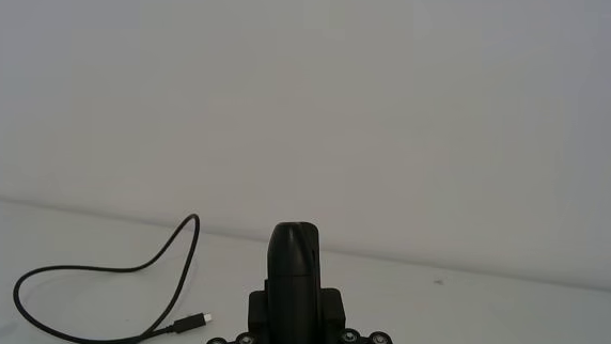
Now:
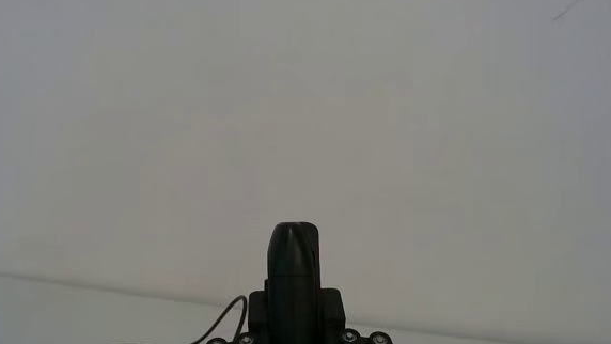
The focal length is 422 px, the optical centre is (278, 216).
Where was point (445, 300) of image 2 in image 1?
[406, 228]
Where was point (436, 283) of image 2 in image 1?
[397, 210]
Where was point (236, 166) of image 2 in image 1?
[193, 77]
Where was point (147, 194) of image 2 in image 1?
[95, 108]
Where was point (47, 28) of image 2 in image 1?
out of view
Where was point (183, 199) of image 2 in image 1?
[135, 114]
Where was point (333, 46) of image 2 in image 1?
out of view
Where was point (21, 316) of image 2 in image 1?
out of view
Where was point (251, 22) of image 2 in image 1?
out of view
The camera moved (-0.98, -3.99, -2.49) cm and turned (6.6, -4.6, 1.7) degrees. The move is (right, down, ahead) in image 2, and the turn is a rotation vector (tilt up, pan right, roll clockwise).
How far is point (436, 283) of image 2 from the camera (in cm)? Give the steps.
Match in image 1: (397, 210)
Lens distortion: small
Corrected for the turn = (397, 210) rotated by (-6.6, 4.6, -1.7) degrees = (436, 255)
Shift in y = 255 - 283 = -28 px
Pixels from centre = 255 - 216 = 39 px
Depth = (focal length × move down - pixels from centre × move ahead) / shift = (422 × (-3.99) - 39 × (-2.49)) / (-28) = (-1683.78 - (-97.11)) / (-28) = -1586.67 / (-28) = 56.7 cm
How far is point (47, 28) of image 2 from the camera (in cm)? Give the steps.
Match in image 1: out of view, so can't triangulate
Depth by eye ≈ 54.6 cm
